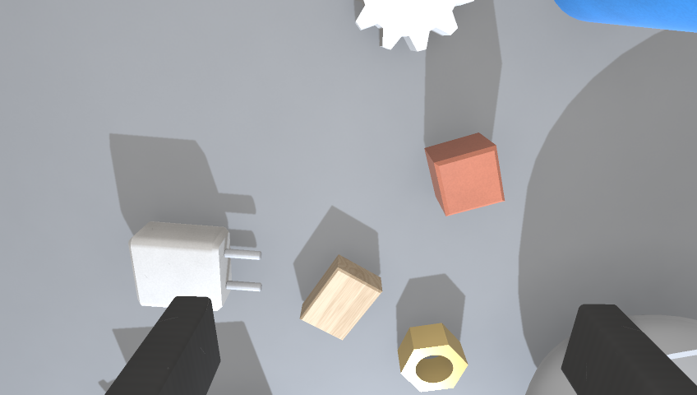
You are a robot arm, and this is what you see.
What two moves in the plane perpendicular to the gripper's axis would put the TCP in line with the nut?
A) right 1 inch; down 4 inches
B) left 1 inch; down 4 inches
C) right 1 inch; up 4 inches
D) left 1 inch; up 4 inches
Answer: A
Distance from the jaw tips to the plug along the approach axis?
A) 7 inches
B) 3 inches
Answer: B
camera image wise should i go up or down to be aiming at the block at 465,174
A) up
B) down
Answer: A
